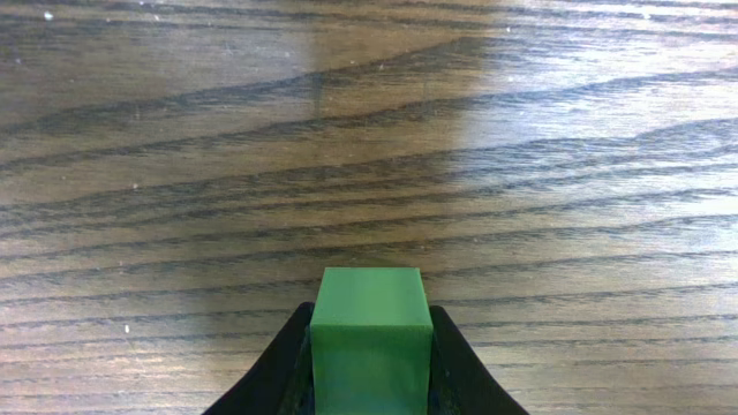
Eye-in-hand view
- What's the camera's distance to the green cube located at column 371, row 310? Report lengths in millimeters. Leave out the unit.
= 81
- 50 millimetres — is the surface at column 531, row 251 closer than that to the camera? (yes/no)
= no
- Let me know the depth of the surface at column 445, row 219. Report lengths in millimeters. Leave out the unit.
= 99
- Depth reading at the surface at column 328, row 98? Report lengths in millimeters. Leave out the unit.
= 90
